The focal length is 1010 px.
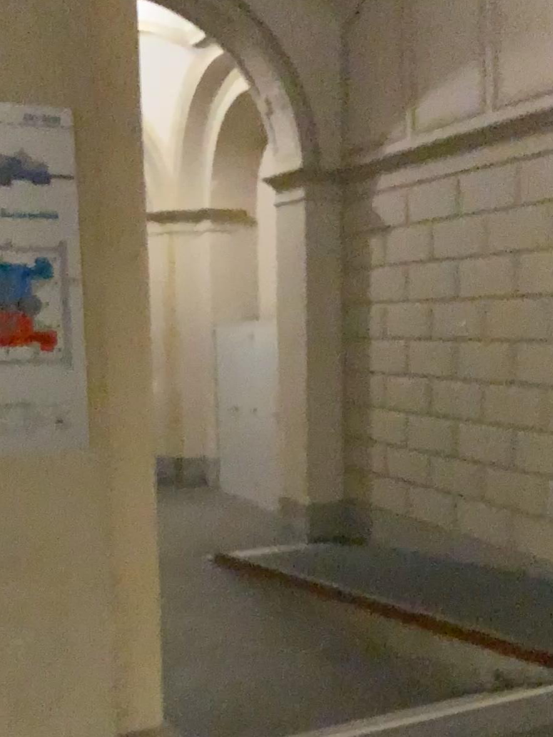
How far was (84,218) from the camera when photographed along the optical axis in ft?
9.50

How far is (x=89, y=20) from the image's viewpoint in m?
2.91

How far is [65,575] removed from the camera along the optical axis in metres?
2.83

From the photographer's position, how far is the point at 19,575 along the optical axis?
2756 millimetres

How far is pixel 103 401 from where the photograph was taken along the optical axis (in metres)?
2.95

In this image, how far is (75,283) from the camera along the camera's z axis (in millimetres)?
2821

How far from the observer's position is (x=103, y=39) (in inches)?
116

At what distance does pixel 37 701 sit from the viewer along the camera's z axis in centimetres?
279
